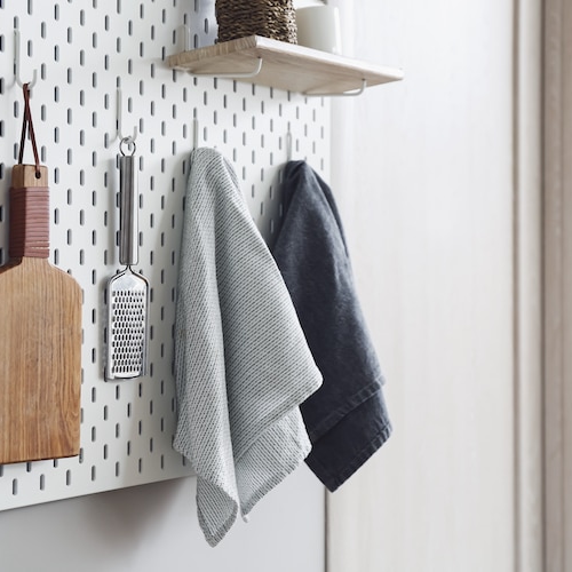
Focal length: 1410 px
Q: The leather hanging loop — how long is it in m? Leave out the unit.
A: 0.09
Q: What is the length of the metal cheese grater at its widest or tallest, whichever is longer in m? Leave out the unit.
A: 0.24
